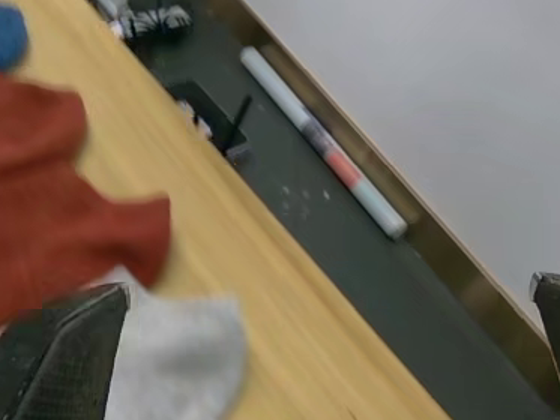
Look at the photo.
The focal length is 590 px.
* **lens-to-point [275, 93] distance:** 135.6 centimetres
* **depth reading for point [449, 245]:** 116.5 centimetres
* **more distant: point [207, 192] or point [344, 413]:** point [207, 192]
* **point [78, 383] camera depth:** 8.0 centimetres
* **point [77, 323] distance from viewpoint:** 8.1 centimetres
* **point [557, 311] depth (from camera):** 9.8 centimetres
